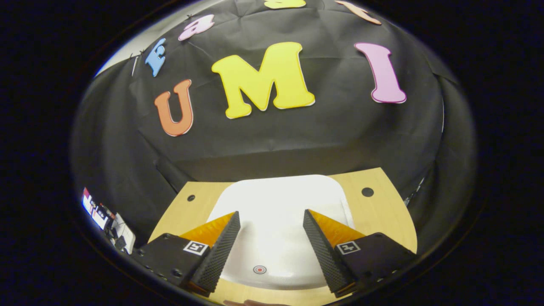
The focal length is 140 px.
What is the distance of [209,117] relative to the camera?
517 mm

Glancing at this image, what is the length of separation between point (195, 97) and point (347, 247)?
67.9 cm

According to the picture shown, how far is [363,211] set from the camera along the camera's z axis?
38.7 centimetres

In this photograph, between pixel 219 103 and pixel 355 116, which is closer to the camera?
pixel 355 116

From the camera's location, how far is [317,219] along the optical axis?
12.5cm

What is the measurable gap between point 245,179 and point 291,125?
0.39 metres

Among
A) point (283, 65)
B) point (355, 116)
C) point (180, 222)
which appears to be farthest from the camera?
point (180, 222)

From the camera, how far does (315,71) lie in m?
0.36

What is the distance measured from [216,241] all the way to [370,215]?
20.20 inches

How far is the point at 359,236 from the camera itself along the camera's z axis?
0.08m

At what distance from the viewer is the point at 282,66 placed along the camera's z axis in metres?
0.37

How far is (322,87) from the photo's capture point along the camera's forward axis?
390 mm

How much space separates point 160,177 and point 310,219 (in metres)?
1.09

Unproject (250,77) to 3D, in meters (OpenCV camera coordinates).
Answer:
(-0.085, -0.330, 0.406)

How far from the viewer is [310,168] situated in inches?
23.96

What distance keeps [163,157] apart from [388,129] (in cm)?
125.8

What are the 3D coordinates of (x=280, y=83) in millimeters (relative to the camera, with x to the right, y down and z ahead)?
(22, -292, 408)

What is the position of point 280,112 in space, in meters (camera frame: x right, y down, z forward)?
(0.023, -0.190, 0.475)

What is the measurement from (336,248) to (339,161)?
552 mm

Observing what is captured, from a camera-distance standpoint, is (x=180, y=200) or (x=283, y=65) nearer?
(x=283, y=65)

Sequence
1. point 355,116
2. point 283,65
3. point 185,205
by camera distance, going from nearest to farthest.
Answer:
point 283,65
point 355,116
point 185,205

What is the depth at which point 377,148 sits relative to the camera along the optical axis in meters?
0.47

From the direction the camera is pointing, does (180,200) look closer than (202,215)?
No
